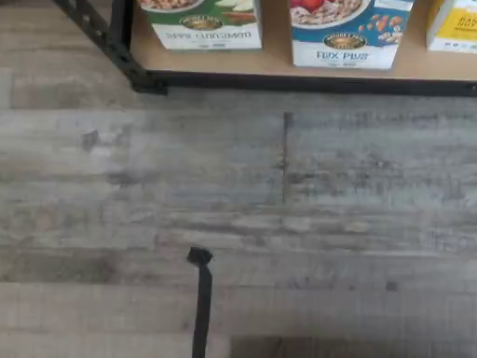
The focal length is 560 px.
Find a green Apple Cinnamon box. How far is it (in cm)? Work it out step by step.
Pixel: (194, 13)
Opposite edges: (147, 13), (259, 13)
Span in the image = 259 - 147 = 112 px
Actual span ≈ 12.5 cm
Depth = focal length * actual span / span in the image = 560 * 12.5 / 112 = 62.5 cm
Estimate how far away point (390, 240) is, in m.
0.782
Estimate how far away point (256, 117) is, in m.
0.807
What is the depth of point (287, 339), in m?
0.774
